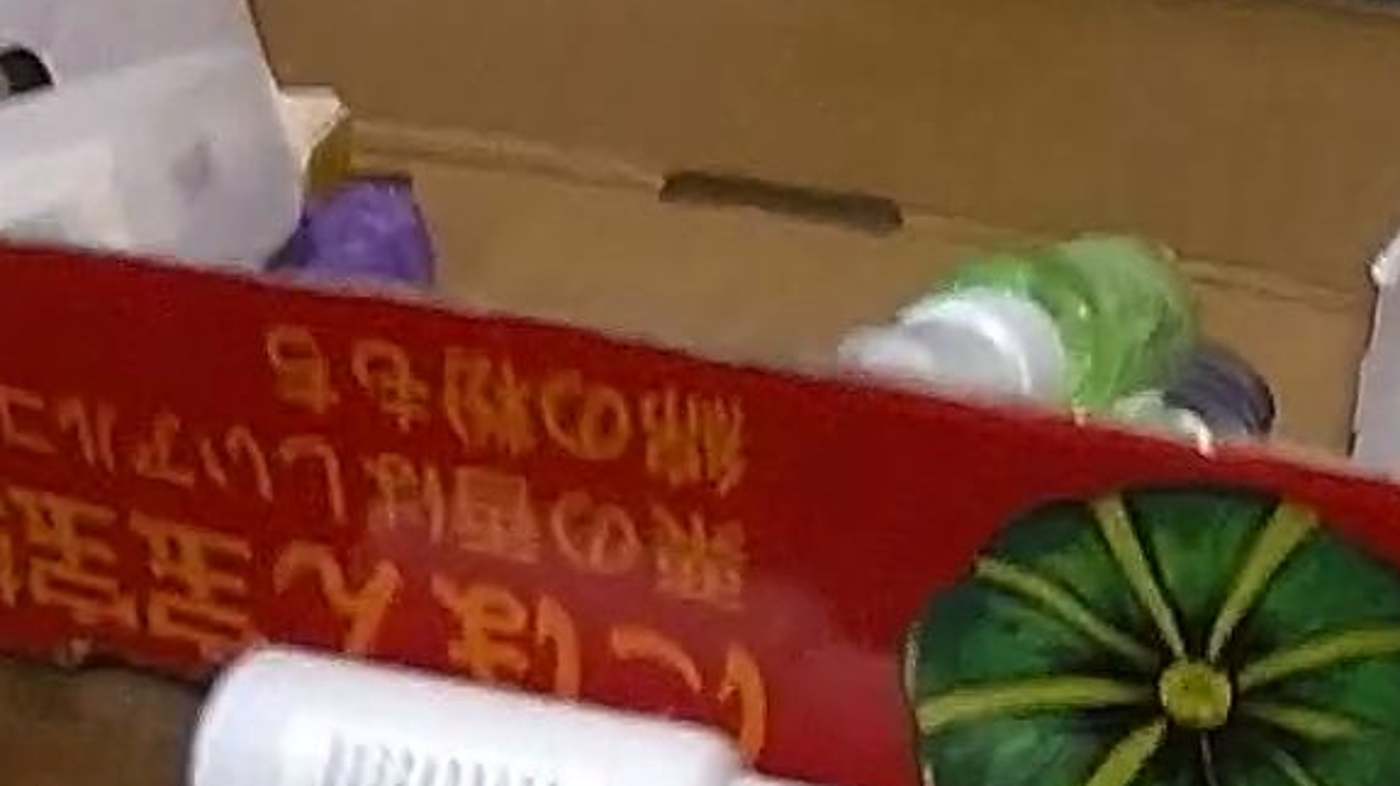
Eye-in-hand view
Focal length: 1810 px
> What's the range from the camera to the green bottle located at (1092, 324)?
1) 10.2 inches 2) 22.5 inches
1)
